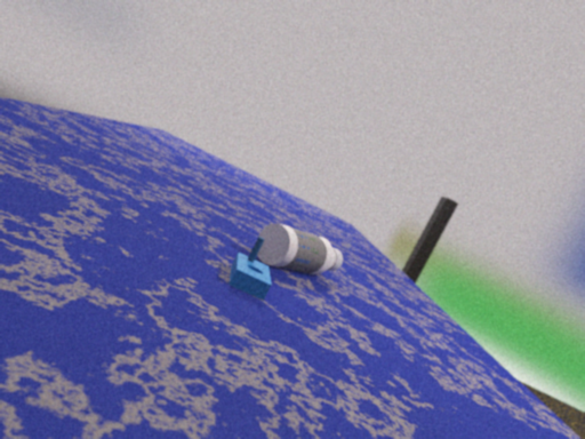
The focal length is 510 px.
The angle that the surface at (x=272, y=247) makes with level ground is 90°.
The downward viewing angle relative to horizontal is 6°.
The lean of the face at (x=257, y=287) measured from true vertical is 1°.
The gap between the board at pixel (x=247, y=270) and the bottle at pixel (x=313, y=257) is 68 millimeters.
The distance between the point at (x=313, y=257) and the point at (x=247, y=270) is 172 millimeters.
